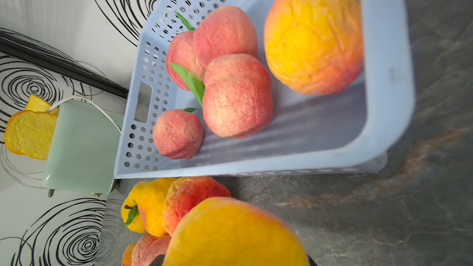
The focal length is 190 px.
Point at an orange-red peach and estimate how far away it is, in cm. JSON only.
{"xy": [238, 97], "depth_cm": 14.4}
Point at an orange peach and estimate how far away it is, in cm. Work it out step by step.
Position in the image: (225, 33)
Endpoints: (193, 40), (254, 28)
Span in pixels = √((254 - 193)² + (40 - 28)²) = 62 px
Physical span ≈ 6.5 cm
Depth = focal length × physical span / span in pixels = 190 × 6.5 / 62 = 19.9 cm
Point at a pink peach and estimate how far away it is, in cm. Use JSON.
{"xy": [181, 55], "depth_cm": 23.0}
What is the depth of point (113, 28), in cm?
49.0
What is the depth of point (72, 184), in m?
0.492
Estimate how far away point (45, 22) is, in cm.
49.6
